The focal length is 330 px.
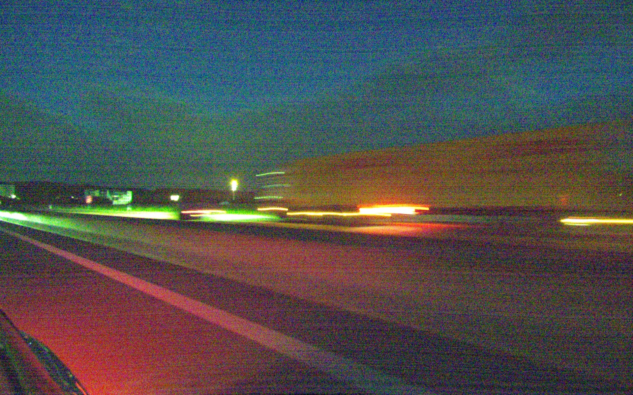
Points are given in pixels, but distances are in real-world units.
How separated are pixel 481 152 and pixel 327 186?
8377mm

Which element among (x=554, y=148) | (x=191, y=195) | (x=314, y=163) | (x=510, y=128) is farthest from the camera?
(x=191, y=195)

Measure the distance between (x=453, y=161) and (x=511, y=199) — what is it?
277 cm

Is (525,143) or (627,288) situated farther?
(525,143)

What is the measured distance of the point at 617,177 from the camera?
36.1ft

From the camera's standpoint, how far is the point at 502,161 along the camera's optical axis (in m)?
13.3

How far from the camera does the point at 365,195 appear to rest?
694 inches

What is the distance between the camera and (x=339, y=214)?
18856mm

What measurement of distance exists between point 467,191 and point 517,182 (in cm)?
186

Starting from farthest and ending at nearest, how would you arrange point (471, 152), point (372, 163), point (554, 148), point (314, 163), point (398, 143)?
1. point (314, 163)
2. point (372, 163)
3. point (398, 143)
4. point (471, 152)
5. point (554, 148)

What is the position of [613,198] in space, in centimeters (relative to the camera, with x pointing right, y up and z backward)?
(1018, -6, -1110)

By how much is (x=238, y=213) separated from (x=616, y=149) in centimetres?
1861

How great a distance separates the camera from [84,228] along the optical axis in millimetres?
12702

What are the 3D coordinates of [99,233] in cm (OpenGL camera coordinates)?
(-740, -126, -1146)

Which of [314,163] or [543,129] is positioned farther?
[314,163]

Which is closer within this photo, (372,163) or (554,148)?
(554,148)

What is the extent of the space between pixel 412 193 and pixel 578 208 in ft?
20.6

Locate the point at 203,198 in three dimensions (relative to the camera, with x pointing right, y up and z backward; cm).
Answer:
(-2143, -47, -6509)

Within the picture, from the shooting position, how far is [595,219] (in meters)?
11.6

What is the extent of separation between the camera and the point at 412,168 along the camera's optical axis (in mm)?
15853

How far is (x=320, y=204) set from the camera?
19676 mm

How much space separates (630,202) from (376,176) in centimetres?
963

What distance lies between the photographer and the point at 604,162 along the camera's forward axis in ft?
36.9
